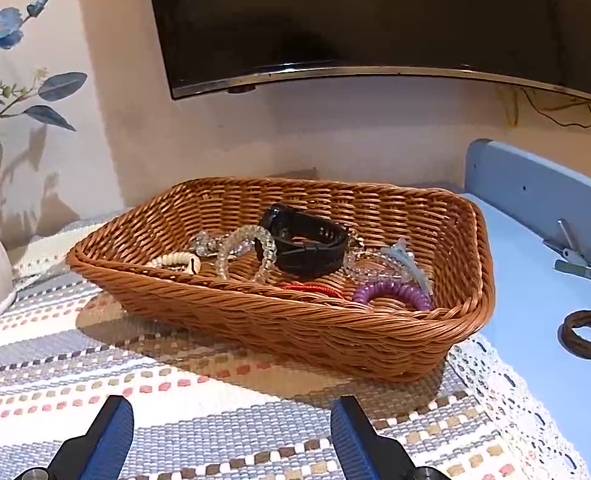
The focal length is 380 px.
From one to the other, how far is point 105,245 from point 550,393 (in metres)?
0.34

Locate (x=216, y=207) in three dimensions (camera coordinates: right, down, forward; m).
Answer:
(-0.081, -0.035, 0.384)

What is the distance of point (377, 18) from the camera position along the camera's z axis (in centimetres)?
31.6

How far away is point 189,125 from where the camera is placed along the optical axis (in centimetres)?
41.9

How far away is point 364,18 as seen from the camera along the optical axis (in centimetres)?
31.4

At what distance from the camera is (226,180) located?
37.5cm

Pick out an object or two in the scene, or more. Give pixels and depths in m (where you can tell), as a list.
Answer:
- dark ring (590, 333)
- wicker basket (305, 326): 0.181 m
- clear beaded bracelet (243, 252)
- bare blue table (537, 375): 0.194 m
- black band (305, 246)
- purple coil ring (396, 291)

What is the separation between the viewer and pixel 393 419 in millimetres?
180

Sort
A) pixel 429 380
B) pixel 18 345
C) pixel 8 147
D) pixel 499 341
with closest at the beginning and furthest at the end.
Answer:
pixel 429 380 < pixel 499 341 < pixel 18 345 < pixel 8 147

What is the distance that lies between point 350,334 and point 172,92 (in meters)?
0.26

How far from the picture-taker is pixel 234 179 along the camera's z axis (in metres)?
0.37

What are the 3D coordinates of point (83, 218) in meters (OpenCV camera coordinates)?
(-0.265, -0.035, 0.424)

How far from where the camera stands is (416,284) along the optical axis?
25.2 cm

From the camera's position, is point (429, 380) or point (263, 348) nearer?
point (429, 380)

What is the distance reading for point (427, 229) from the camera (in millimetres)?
305

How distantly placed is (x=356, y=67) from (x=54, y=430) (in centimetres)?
38.4

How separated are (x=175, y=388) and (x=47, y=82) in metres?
0.32

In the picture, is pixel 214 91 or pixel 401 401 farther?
pixel 214 91
